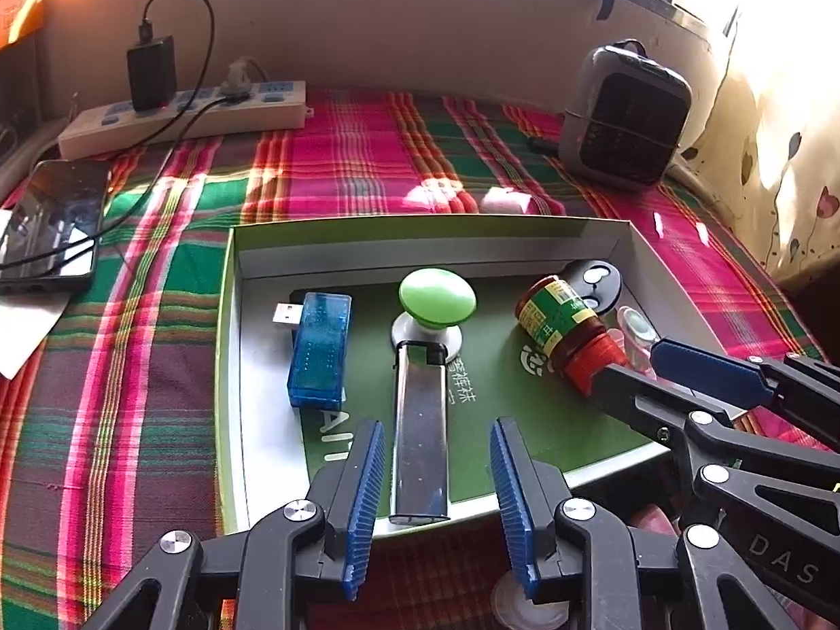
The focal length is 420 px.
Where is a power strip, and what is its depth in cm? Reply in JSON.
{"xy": [184, 115], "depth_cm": 28.8}
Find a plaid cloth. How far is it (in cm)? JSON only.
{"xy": [130, 438], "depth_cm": 13.8}
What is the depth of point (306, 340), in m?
0.168
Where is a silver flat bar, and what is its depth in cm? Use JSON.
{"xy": [420, 431], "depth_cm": 15.8}
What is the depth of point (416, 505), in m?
0.138
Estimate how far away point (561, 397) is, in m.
0.194
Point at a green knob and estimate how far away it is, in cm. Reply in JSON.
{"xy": [437, 299], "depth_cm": 17.7}
